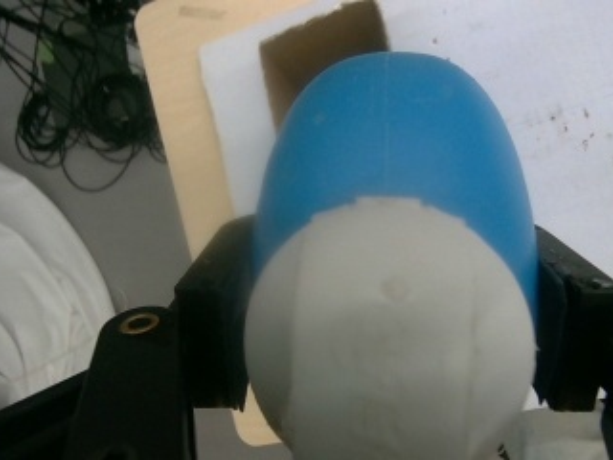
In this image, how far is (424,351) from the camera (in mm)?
57

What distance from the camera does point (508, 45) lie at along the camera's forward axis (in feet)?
1.378

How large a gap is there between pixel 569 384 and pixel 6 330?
5.145ft

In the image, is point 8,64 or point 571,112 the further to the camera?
point 8,64

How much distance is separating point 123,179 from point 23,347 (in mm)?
585

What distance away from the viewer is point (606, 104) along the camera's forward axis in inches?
15.59

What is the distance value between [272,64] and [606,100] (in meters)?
0.334

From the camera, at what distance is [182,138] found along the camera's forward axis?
21.36 inches

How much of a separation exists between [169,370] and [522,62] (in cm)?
47.4

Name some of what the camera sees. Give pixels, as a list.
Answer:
- bottle [395, 173]

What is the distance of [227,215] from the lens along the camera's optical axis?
1.723 ft

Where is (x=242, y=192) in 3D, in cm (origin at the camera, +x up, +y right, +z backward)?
(4.5, -7.7, -51.2)

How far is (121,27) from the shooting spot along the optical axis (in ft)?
3.950

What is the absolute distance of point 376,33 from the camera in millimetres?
320

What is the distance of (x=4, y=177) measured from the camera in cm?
131.9

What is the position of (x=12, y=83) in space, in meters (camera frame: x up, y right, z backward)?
(0.468, -0.935, -1.377)

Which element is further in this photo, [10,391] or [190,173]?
[10,391]
